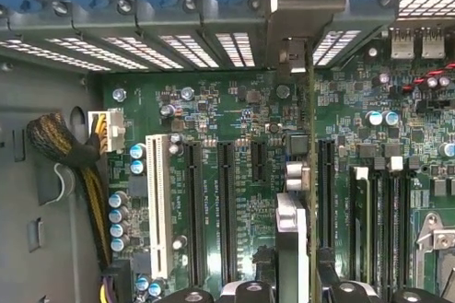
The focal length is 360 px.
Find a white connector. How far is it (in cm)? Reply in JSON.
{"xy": [115, 125], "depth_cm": 20.7}
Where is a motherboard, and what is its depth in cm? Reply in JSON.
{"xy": [428, 174], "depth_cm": 22.7}
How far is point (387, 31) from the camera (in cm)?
20.1
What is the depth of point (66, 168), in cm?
18.2
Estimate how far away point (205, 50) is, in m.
0.158
